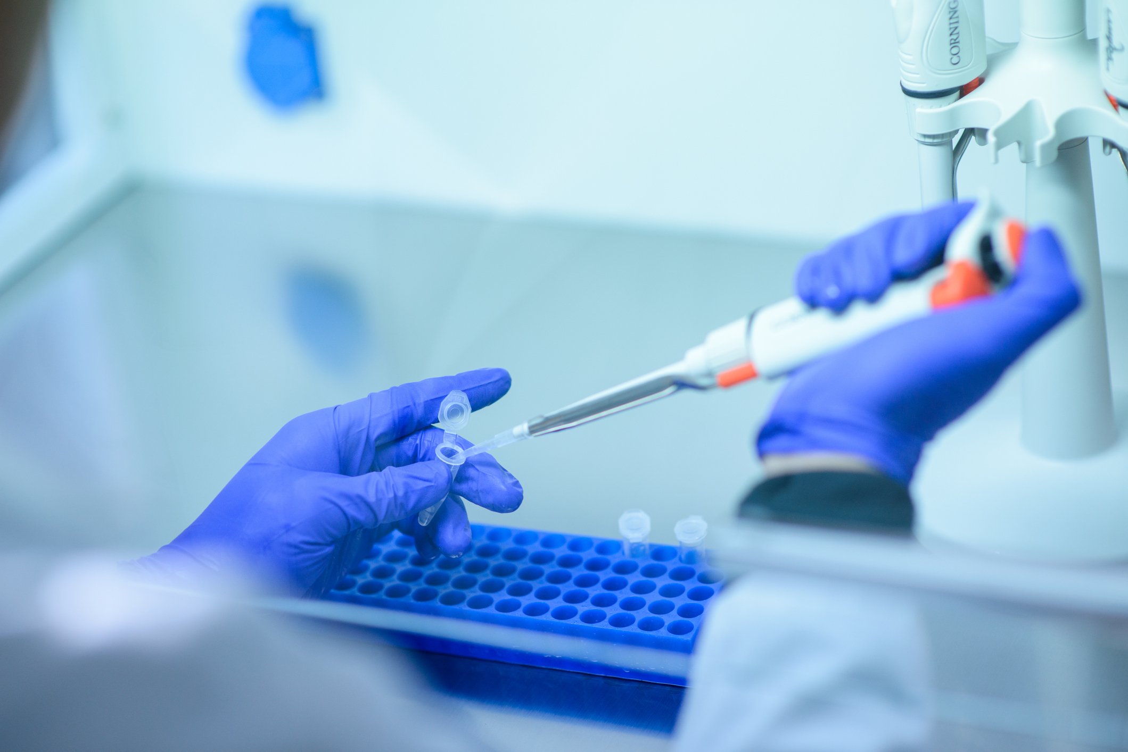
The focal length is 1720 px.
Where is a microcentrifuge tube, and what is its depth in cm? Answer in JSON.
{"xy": [449, 443], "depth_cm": 72.6}
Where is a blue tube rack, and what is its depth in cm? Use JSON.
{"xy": [542, 585], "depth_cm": 68.4}
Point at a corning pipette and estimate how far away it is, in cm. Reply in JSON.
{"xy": [806, 328], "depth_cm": 59.4}
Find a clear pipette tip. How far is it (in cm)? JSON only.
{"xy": [499, 441], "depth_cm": 72.6}
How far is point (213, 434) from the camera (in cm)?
87.7
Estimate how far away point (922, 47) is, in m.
0.698
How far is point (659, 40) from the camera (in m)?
0.951
